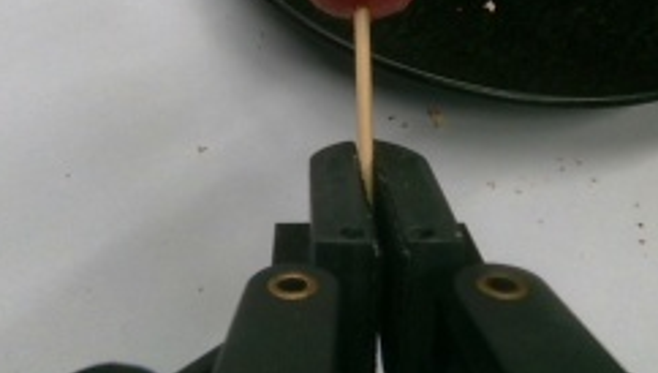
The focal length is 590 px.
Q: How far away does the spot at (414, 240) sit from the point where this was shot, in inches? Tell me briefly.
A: The spot at (414, 240) has a depth from the camera of 3.1 in.
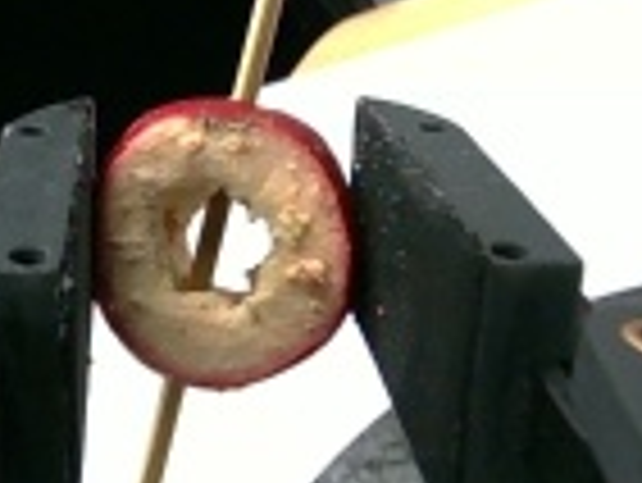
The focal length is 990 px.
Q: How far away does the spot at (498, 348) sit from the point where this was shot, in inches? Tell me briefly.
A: The spot at (498, 348) has a depth from the camera of 3.1 in.
